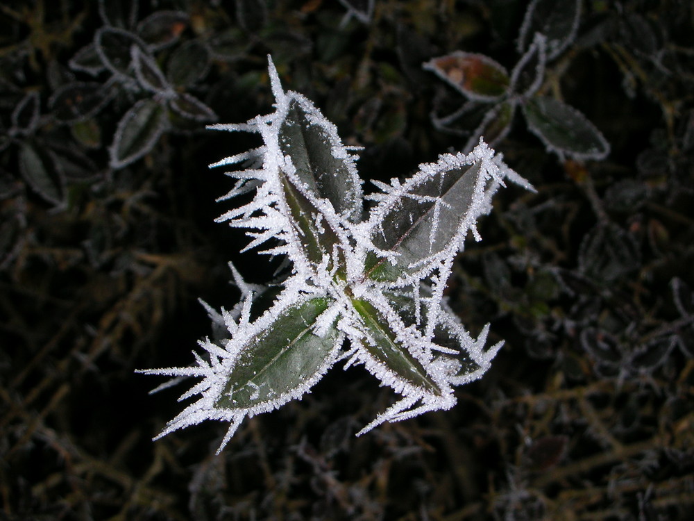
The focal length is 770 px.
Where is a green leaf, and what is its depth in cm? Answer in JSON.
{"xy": [316, 176], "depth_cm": 14.1}
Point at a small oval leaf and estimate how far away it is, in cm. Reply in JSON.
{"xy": [432, 212], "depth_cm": 13.6}
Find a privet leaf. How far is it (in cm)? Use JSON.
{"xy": [280, 358], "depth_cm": 13.4}
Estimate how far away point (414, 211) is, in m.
0.137
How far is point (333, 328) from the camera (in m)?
0.137
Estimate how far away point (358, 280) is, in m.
0.138
